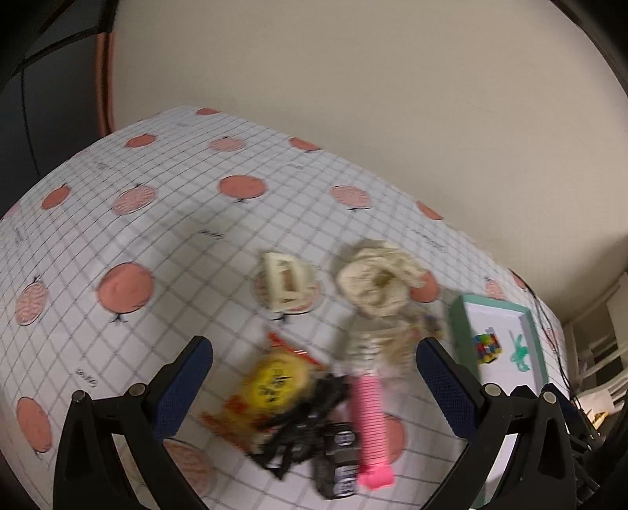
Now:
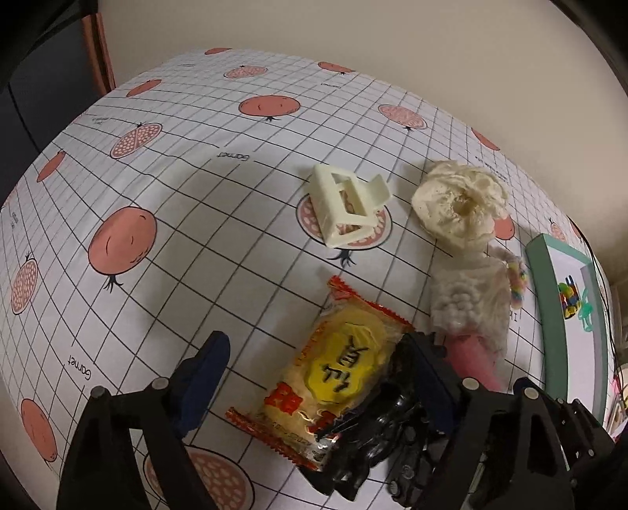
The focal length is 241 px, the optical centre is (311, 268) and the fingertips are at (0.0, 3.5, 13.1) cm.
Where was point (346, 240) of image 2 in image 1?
[284, 307]
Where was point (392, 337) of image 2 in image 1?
[310, 373]
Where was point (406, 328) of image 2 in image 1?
[319, 369]
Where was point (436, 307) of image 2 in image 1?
[346, 356]
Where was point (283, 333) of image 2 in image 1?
[238, 365]
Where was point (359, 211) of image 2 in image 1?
[295, 288]
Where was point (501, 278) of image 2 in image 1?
[405, 335]
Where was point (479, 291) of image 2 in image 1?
[380, 346]
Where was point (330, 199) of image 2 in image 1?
[273, 281]
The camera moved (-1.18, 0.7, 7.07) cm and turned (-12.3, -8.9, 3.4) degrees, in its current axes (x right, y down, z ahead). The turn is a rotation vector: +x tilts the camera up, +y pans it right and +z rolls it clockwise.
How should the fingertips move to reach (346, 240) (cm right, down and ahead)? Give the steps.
Match in image 1: (284, 307)
Lens distortion: too large to triangulate
Depth ≈ 15.2 cm
Right of the camera = (x − centre x) × depth / focal length = (346 − 311) × 15.2 / 241 = 2.2 cm
Down from the camera = (y − centre y) × depth / focal length = (240 − 268) × 15.2 / 241 = -1.8 cm
From the fingertips = (right, down, depth) − fingertips = (2.2, -1.8, 15.2) − (0.0, 3.5, 13.1) = (2.2, -5.3, 2.1) cm
Between the fingers? no
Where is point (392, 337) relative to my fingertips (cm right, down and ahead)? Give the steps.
Match in image 1: (310, 373)
Lens distortion: too large to triangulate
Depth ≈ 11.3 cm
Right of the camera ≈ 4.1 cm
Down from the camera ≈ 3.5 cm
From the fingertips = (right, down, depth) − fingertips = (4.1, 3.5, 11.3) − (0.0, 3.5, 13.1) = (4.1, 0.0, -1.8) cm
Between the fingers? maybe
